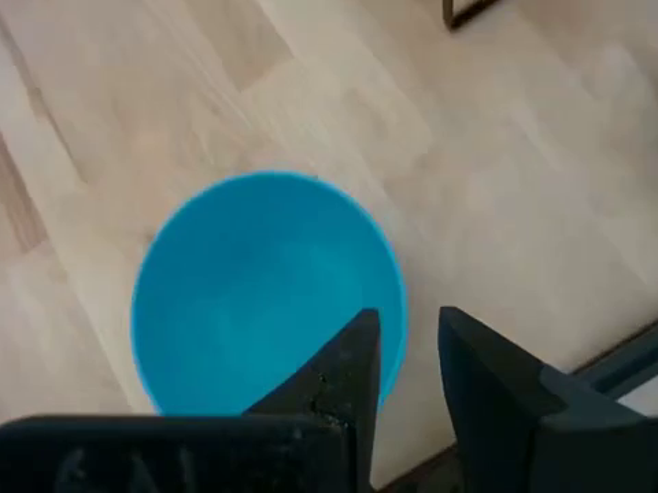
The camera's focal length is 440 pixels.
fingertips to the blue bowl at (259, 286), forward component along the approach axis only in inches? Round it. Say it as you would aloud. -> Seven inches
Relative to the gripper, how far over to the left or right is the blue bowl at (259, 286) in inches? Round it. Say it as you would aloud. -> Left by three inches
